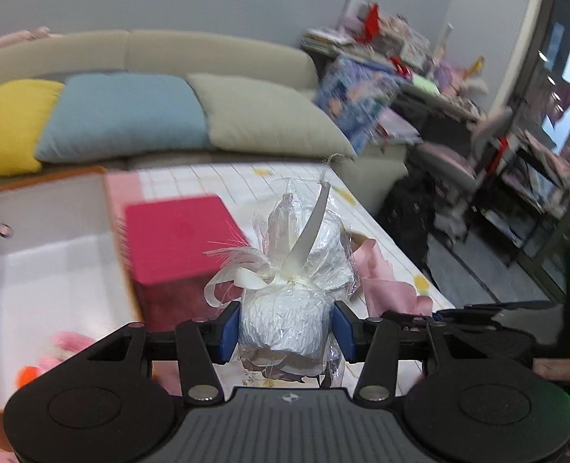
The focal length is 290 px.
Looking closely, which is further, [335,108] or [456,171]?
[456,171]

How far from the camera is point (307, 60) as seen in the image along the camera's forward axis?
1.337 metres

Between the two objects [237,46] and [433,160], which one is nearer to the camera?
[237,46]

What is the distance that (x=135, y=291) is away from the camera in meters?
0.215

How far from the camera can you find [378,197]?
3.395 ft

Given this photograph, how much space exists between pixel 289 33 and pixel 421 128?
120.0 centimetres

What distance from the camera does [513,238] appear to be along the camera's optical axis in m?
1.496

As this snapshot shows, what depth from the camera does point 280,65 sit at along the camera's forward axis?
50.20 inches

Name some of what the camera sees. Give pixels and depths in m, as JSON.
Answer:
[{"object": "red box", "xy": [180, 243], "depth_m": 0.261}]

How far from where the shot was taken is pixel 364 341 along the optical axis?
0.328 feet

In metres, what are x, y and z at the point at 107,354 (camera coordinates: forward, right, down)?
(0.076, -0.058, 0.039)

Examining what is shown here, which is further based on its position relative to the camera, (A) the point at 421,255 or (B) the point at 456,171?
(B) the point at 456,171

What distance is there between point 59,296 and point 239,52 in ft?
4.140

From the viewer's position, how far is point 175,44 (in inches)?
39.19

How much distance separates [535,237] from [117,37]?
2610 millimetres

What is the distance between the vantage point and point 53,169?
46.4 centimetres

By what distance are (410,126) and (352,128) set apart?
348 mm

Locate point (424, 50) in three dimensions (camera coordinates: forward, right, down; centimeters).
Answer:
(151.1, 92.4, -121.6)
